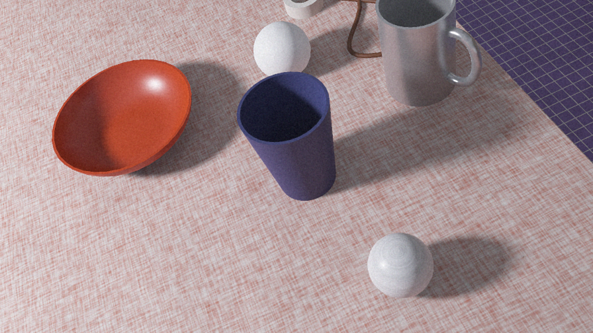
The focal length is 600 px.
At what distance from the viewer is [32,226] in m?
0.68

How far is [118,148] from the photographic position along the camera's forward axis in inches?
28.04

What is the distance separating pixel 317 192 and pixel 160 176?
0.19 meters

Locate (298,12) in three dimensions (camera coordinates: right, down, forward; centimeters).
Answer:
(0.3, -19.9, 77.1)

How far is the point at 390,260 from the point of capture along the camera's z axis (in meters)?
0.50

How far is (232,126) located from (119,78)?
0.551 ft

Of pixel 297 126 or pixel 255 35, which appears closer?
pixel 297 126

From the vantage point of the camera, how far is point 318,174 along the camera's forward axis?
579 millimetres

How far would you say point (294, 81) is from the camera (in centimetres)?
57.2

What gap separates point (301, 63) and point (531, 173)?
0.906 ft

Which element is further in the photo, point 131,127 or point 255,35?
point 255,35

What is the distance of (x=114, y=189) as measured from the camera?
68.2cm

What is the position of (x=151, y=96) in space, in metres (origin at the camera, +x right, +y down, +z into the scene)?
(-0.181, -0.087, 0.746)

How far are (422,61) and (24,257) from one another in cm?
47.3

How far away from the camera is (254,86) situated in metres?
0.57

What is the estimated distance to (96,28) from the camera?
86.5cm
